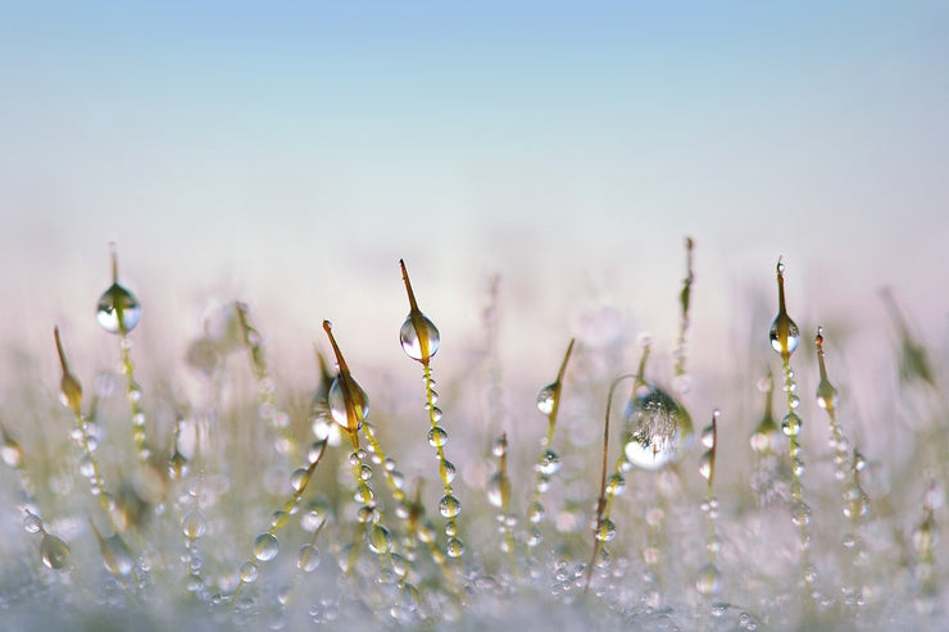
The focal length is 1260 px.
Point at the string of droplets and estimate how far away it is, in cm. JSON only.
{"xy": [791, 428], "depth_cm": 4.3}
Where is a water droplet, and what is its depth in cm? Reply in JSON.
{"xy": [657, 430], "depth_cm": 4.4}
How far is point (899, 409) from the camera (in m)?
0.05
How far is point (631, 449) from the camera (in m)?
0.04
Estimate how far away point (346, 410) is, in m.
0.04
